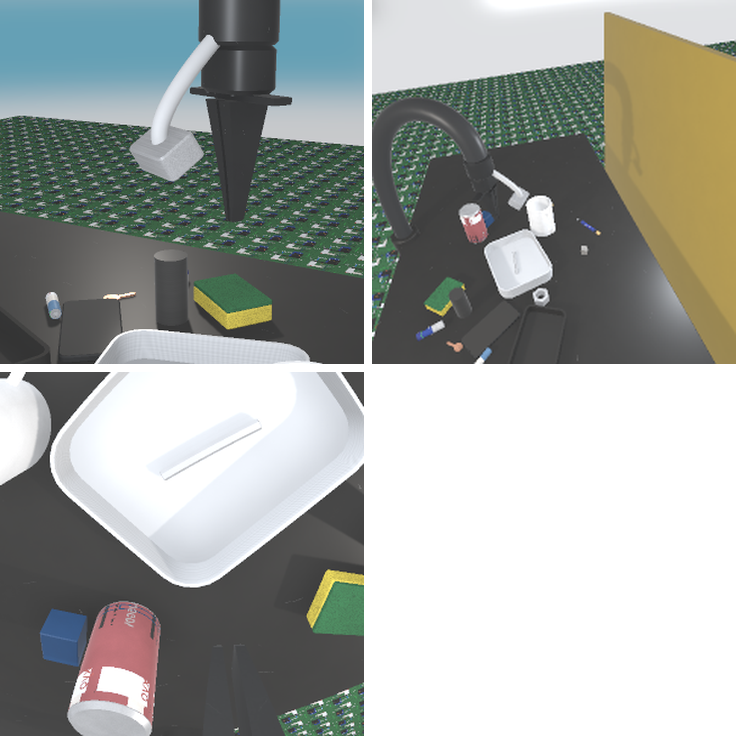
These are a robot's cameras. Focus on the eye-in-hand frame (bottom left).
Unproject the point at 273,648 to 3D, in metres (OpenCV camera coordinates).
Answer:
(0.102, 0.106, 0.327)

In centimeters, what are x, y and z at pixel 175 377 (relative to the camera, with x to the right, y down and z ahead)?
(-0.5, -12.5, 19.8)

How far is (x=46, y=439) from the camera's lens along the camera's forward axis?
21.6 centimetres

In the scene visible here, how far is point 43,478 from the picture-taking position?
0.777 ft

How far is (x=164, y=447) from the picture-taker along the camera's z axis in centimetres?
22.3

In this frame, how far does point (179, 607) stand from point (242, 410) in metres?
0.187

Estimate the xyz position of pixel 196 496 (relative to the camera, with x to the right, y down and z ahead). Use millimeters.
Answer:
(11, -45, 242)

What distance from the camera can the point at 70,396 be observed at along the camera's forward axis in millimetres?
206

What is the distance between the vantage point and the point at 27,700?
0.393 meters

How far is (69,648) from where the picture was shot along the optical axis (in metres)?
0.278

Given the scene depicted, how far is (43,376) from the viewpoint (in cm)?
19.6

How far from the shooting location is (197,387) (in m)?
0.201

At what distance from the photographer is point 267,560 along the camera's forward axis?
27.2 cm
